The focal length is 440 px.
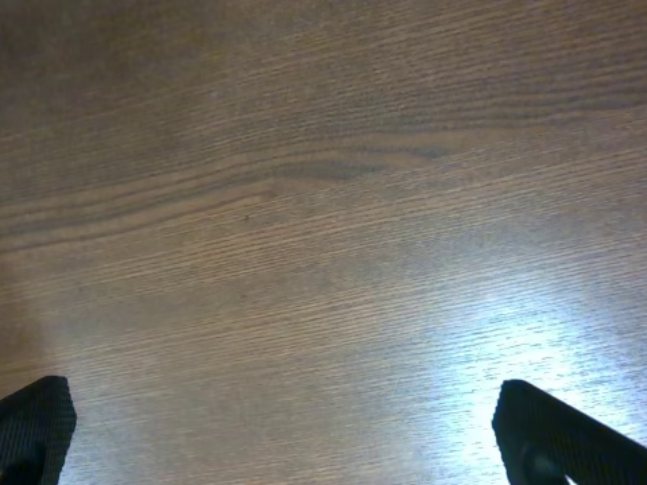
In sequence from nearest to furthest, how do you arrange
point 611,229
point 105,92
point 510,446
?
1. point 510,446
2. point 105,92
3. point 611,229

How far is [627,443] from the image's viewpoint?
69 mm

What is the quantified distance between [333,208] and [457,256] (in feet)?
0.25

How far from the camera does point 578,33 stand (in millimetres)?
246

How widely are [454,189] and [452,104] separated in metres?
0.05

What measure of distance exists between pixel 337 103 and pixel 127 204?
5.31 inches

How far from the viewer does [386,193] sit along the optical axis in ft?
0.83

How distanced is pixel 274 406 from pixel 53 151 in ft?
0.67

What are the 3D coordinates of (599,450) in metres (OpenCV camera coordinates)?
(0.041, 0.031, 0.069)

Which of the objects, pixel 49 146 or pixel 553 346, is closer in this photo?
pixel 49 146

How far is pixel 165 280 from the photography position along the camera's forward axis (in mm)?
256

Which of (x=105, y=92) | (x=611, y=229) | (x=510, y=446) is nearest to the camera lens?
(x=510, y=446)

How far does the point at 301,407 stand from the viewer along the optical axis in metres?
0.27

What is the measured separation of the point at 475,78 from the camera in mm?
247

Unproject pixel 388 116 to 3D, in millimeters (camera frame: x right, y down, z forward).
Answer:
(36, -70, 248)

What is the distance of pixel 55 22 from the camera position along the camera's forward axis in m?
0.23

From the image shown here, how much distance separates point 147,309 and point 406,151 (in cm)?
17.9

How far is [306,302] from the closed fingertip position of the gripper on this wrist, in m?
0.17

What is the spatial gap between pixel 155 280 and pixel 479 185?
0.645ft

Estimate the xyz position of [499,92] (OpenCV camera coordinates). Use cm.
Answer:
(9.6, -8.3, 24.8)

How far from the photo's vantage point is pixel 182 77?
239 millimetres

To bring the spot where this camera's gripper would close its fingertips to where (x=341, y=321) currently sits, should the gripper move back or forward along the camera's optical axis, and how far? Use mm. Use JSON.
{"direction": "forward", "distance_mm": 170}

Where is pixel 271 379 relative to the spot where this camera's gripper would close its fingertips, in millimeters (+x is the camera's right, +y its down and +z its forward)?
(-23, 50, 174)

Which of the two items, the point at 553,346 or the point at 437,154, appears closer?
the point at 437,154

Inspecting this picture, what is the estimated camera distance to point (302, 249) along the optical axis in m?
0.26

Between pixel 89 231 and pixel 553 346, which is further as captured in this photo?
pixel 553 346

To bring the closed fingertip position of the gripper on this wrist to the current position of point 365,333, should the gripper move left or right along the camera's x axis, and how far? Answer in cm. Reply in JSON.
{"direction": "right", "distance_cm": 3.4}
